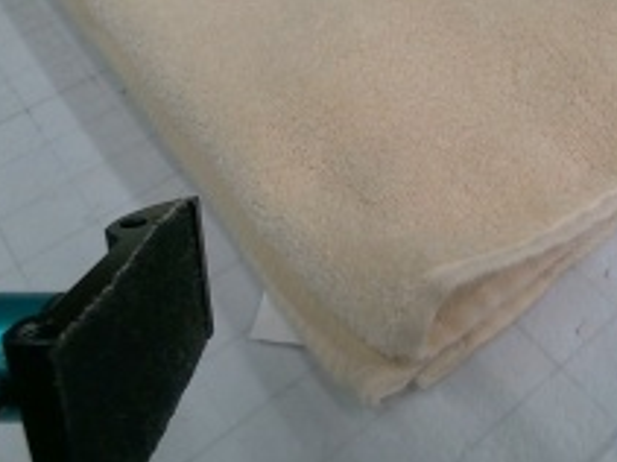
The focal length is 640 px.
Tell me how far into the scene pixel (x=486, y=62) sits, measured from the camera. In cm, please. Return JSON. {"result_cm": 17.9}
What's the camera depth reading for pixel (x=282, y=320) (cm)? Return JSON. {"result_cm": 16.5}
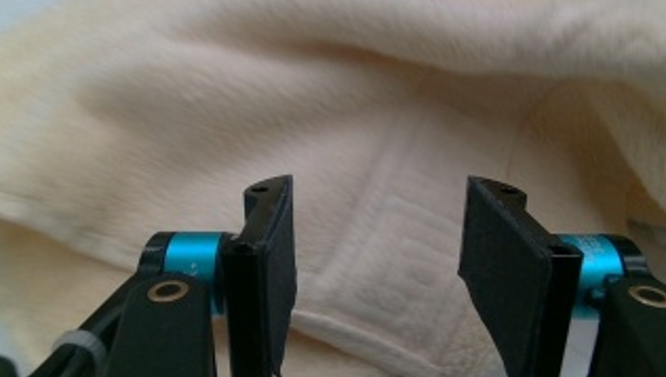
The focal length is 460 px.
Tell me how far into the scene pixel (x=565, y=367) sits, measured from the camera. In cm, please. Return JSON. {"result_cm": 14.5}
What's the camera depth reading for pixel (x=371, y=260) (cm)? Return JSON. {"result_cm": 15.7}
